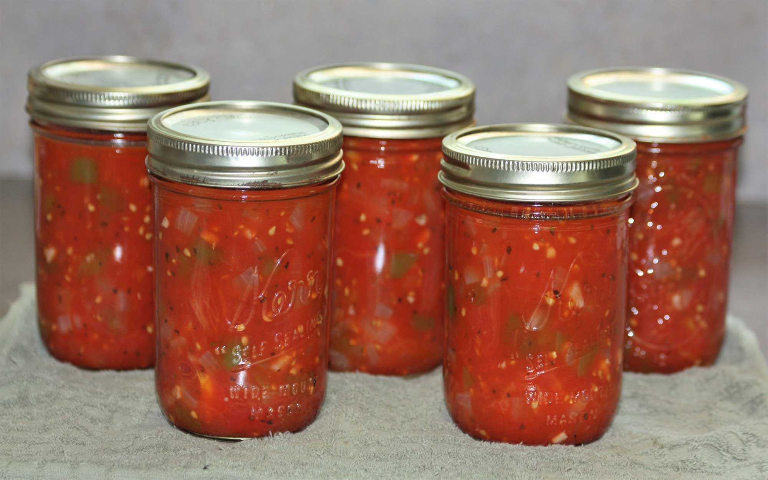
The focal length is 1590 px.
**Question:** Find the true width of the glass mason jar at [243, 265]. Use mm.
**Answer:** 79

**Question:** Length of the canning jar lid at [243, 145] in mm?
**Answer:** 86

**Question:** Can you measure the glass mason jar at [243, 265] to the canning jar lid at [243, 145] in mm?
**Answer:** 55

